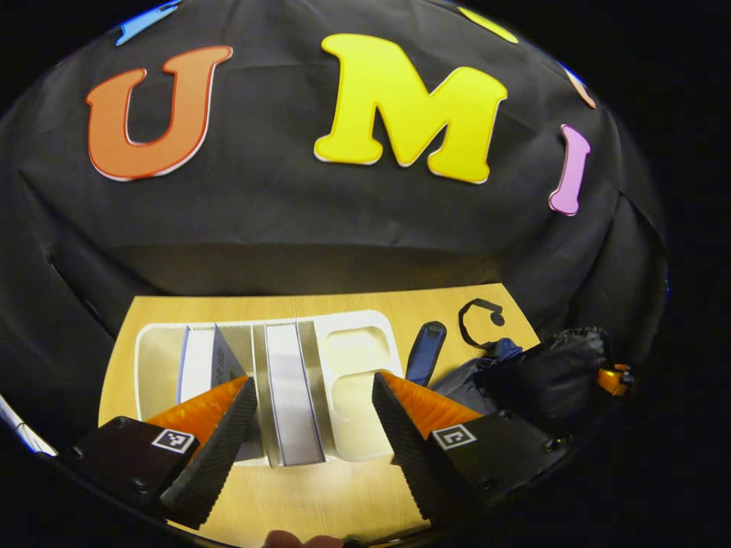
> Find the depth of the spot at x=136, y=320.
That's 348 mm.
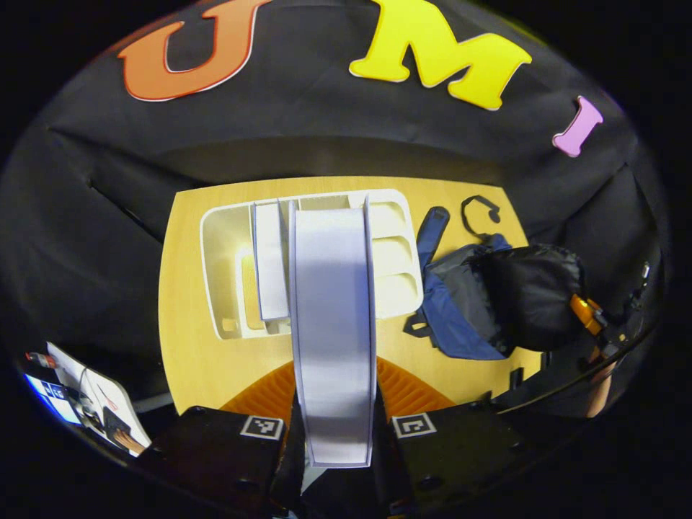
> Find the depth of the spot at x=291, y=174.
That's 547 mm.
